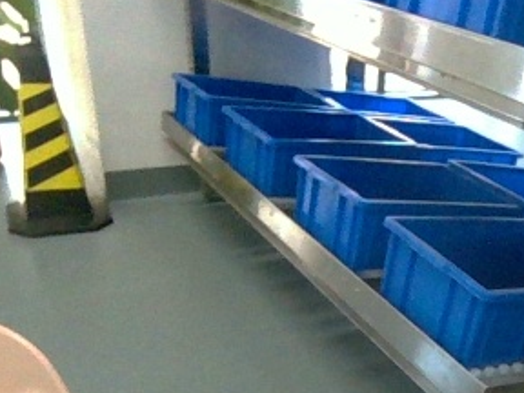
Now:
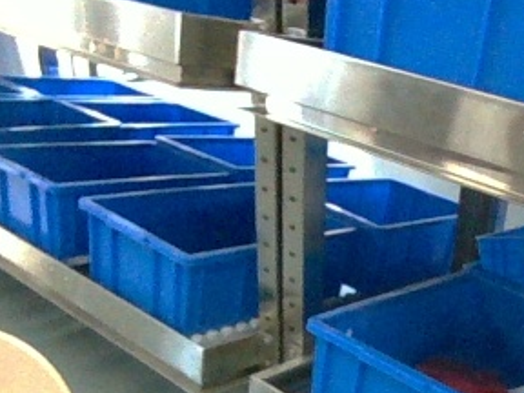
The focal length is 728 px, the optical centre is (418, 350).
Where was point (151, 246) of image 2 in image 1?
[450, 274]
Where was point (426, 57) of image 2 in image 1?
out of view
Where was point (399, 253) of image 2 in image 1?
out of view
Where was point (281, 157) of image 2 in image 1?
out of view
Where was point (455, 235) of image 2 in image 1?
out of view
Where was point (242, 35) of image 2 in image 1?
out of view
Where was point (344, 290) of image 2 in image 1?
out of view
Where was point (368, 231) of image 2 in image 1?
out of view
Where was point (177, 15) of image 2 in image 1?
out of view
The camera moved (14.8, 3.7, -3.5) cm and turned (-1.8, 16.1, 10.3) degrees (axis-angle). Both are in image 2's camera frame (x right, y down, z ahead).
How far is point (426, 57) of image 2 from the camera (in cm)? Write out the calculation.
Same point in image 1: out of view, so can't triangulate
Estimated depth ~ 82.1 cm
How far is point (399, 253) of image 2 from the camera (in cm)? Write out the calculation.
Same point in image 1: out of view, so can't triangulate
Estimated depth ~ 175.1 cm
